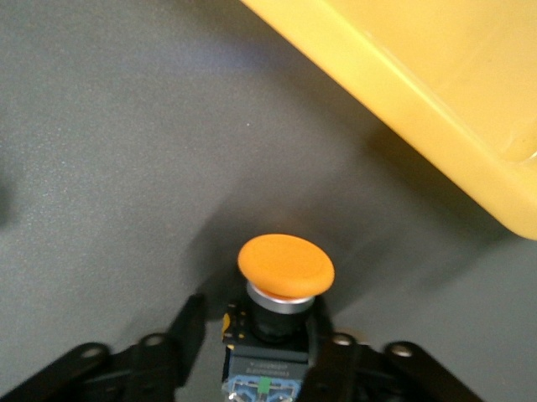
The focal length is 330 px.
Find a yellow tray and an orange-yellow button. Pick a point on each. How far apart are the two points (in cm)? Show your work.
Yellow tray: pixel (445, 69), depth ≈ 12.8 cm
Orange-yellow button: pixel (286, 265), depth ≈ 11.9 cm
Offset across the image ≈ 10.0 cm
Depth offset = 12.8 - 11.9 = 0.9 cm
Distance = sqrt(offset across the image^2 + depth offset^2) = sqrt(10.0^2 + 0.9^2) = 10.0 cm
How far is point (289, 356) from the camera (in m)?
0.129
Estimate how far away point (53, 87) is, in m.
0.122
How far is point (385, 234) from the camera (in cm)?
15.1
